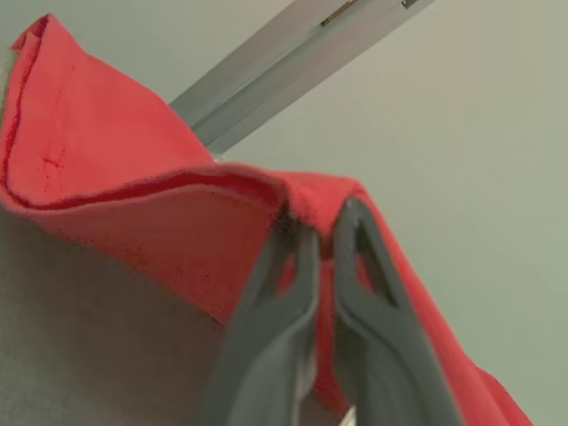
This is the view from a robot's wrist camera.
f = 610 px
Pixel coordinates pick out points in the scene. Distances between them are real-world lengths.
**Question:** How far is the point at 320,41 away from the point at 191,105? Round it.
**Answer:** I get 13 cm.

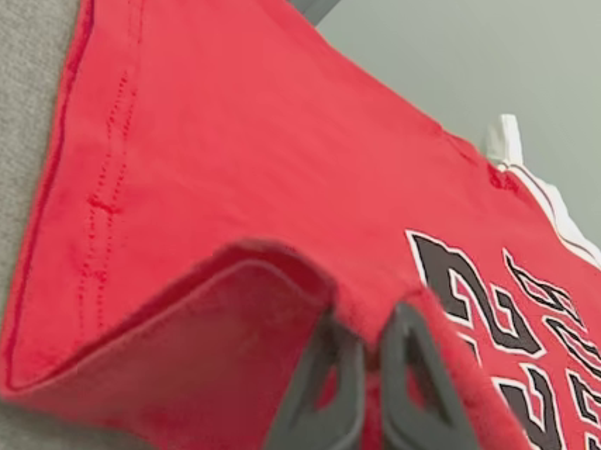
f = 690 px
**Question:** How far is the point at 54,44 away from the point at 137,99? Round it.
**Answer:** I get 3 cm.

